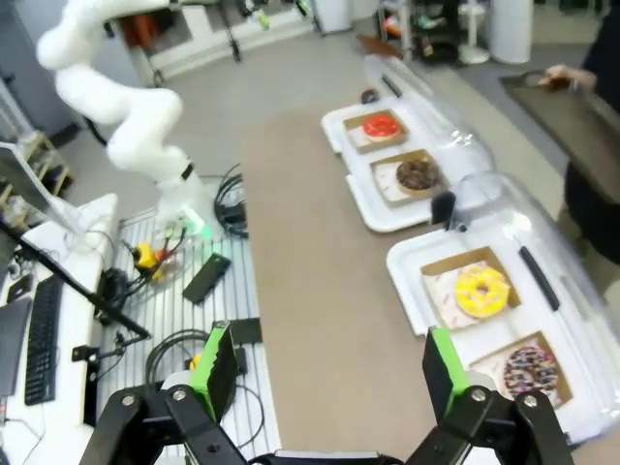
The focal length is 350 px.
The direct distance between the surface at x=216, y=108 and the yellow donut at x=480, y=291 works out to 2.94 m.
Looking through the camera, the surface at x=167, y=60 is about 3.61 m away.
In camera coordinates, the yellow donut at x=480, y=291 has a depth of 0.55 m.
The z-distance from the camera to the surface at x=68, y=120 is 3.65 m.
